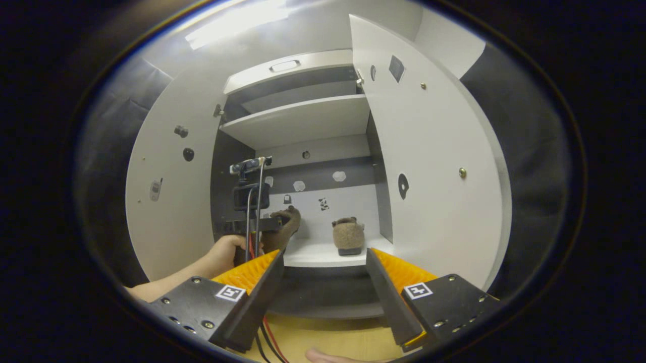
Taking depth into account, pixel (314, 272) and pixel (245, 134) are 26.3 inches apart.
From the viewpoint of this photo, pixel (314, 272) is 22.5 inches away.
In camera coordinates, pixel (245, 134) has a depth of 20.4 inches.
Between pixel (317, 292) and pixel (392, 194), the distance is 18.7 inches.
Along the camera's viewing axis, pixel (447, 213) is 4.2 inches out.
